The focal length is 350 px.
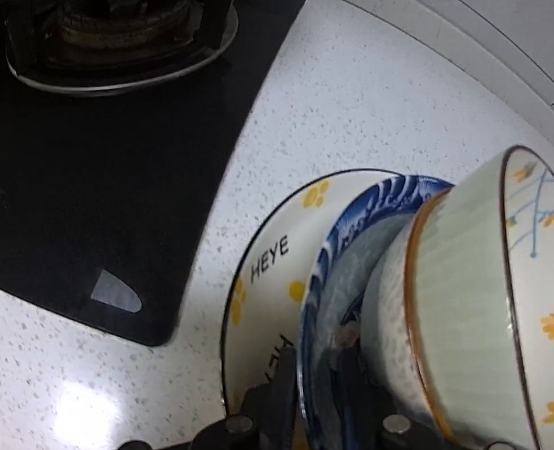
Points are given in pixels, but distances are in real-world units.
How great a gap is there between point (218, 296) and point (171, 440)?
0.077m

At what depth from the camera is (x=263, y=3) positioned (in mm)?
310

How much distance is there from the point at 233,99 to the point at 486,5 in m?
0.387

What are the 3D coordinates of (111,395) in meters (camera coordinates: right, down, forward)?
(-0.080, 0.075, 0.134)

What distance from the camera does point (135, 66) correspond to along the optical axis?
210 millimetres

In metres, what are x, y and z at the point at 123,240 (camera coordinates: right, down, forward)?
(-0.079, 0.006, 0.166)

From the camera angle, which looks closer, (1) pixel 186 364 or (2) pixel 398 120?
(1) pixel 186 364

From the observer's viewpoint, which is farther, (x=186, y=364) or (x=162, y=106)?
(x=162, y=106)

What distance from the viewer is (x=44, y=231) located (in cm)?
15.3

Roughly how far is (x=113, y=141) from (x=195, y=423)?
0.531ft

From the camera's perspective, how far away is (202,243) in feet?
0.600

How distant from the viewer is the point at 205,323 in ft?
0.540

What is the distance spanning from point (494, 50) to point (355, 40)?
0.790 feet

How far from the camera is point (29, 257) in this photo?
0.476 feet

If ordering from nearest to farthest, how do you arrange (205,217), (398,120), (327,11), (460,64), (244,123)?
(205,217) → (244,123) → (398,120) → (327,11) → (460,64)

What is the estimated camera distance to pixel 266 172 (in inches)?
8.52

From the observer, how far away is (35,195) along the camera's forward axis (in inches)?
6.26

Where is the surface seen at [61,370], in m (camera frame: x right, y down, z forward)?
(-0.105, 0.064, 0.131)

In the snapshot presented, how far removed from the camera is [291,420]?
3.04 inches

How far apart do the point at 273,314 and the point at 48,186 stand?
146 mm

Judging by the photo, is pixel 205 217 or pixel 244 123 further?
pixel 244 123

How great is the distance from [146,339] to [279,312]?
73 millimetres

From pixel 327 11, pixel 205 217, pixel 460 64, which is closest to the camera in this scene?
pixel 205 217
